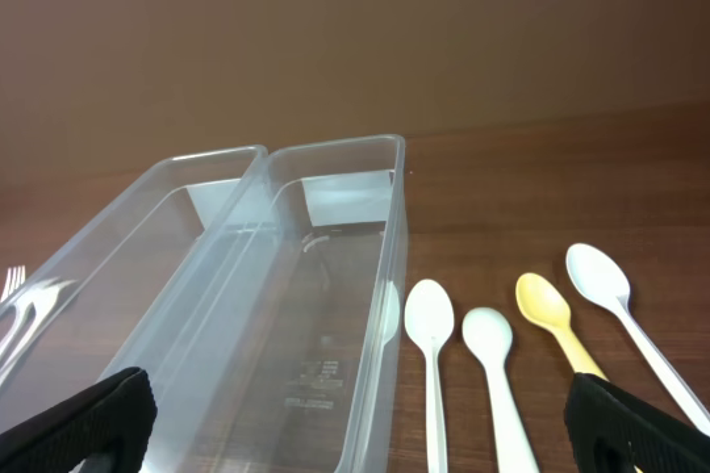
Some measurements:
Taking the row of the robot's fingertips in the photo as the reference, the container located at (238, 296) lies above it.
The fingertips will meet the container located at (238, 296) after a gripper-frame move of 10.7 cm left, 13.2 cm down and 24.3 cm forward.
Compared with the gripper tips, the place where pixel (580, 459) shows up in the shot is lower.
